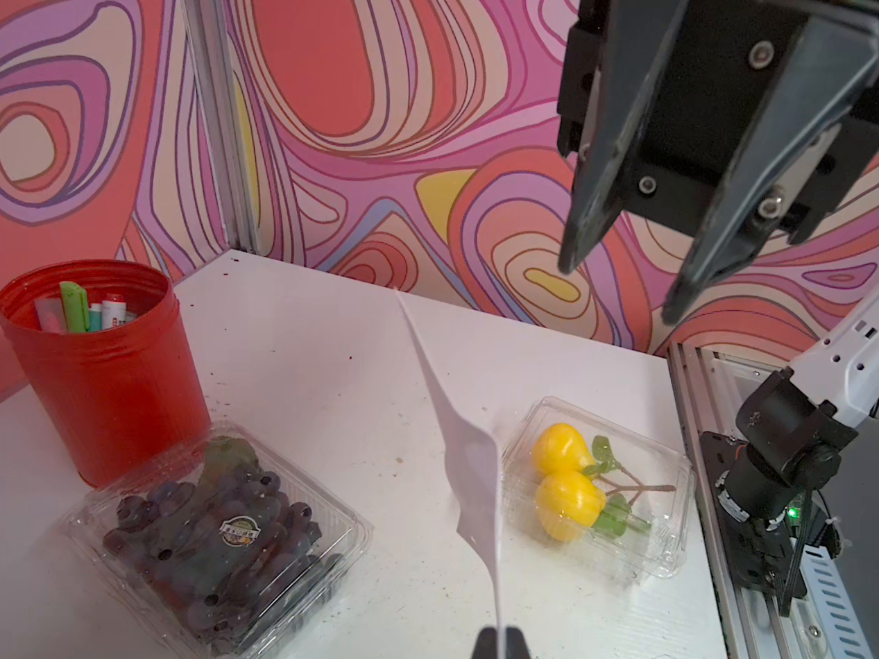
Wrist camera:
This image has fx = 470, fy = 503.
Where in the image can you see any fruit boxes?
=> (219,554)
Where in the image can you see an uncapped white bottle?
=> The camera can't see the uncapped white bottle from here.
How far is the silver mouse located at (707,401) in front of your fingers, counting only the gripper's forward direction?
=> This photo doesn't show any silver mouse.
